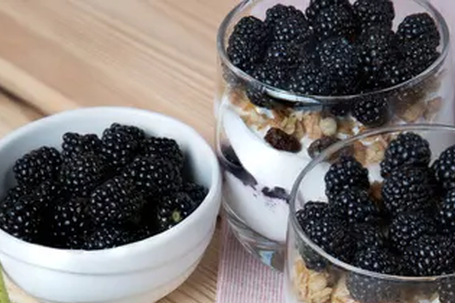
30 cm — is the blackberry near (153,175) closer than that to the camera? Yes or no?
No
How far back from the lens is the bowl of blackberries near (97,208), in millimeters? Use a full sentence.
The camera is separated from the bowl of blackberries near (97,208) by 655 mm.
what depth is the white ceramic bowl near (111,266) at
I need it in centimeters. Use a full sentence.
The distance from the camera to the white ceramic bowl near (111,266) is 65.2 cm.
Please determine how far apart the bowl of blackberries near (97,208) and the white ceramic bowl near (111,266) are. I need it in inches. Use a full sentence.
Measured point to point, the bowl of blackberries near (97,208) and the white ceramic bowl near (111,266) are 0.8 in apart.
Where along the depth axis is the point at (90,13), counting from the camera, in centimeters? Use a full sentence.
The range from the camera to the point at (90,13) is 85.7 cm.
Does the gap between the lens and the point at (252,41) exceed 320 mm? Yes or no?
Yes
